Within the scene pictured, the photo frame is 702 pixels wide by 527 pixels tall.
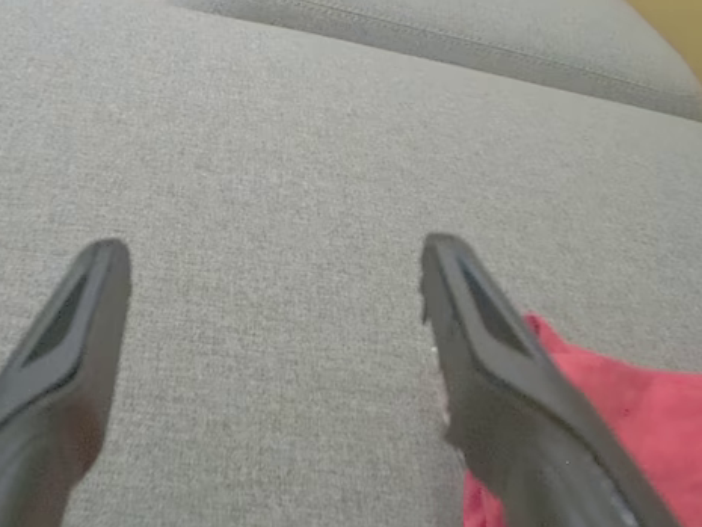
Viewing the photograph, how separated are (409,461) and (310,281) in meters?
0.074

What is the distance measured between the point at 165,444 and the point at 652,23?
926 millimetres

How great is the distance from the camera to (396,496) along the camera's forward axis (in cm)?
23.6

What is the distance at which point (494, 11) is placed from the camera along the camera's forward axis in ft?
2.409

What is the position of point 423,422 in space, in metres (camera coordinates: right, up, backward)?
(0.023, -0.051, -0.257)

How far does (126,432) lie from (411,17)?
57.2 centimetres

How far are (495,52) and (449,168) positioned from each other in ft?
1.300

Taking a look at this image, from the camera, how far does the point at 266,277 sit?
10.96 inches

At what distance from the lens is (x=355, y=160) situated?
35.4 centimetres

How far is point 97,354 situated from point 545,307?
0.254 meters

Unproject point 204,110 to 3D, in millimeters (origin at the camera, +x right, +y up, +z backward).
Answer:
(-72, 74, -350)

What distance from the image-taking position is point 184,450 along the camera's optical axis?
0.730 ft

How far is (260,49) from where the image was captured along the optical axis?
0.435 meters

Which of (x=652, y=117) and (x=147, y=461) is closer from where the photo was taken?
(x=147, y=461)

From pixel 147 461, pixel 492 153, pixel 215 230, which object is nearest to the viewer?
pixel 147 461

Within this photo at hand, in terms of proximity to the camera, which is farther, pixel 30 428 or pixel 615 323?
pixel 615 323

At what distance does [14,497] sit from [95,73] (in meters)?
0.322

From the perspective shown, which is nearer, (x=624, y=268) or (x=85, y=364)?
(x=85, y=364)

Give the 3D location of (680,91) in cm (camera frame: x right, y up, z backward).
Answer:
(34.2, 18.1, -78.8)

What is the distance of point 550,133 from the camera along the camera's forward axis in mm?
446

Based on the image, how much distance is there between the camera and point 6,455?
0.070 metres

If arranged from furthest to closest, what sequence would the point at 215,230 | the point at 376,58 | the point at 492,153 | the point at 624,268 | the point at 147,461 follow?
the point at 376,58 → the point at 492,153 → the point at 624,268 → the point at 215,230 → the point at 147,461

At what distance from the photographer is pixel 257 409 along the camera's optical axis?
0.239 meters
